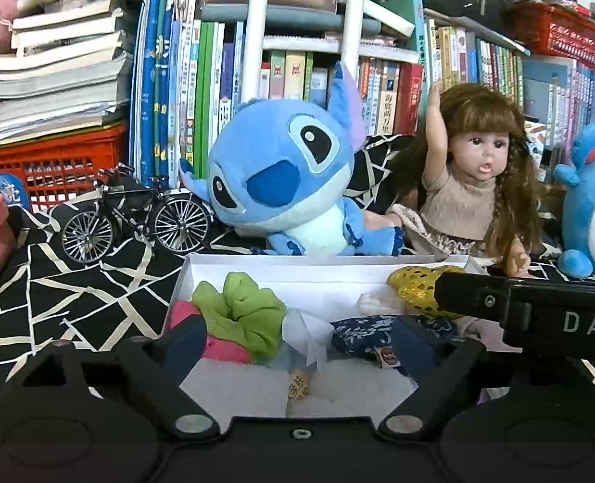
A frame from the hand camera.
the surface at x=273, y=53 depth from viewpoint = 15.0 inches
the surface at x=260, y=306 z distance from camera = 9.8 inches
farther one between the surface at x=68, y=236 and the surface at x=548, y=60 = the surface at x=548, y=60
depth of the surface at x=365, y=60 = 15.7 inches
the surface at x=548, y=60 to the surface at x=68, y=236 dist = 29.9 inches
the surface at x=362, y=422 compared to the surface at x=191, y=170, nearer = the surface at x=362, y=422
3D dist the surface at x=260, y=306 to the surface at x=365, y=60 = 12.9 inches
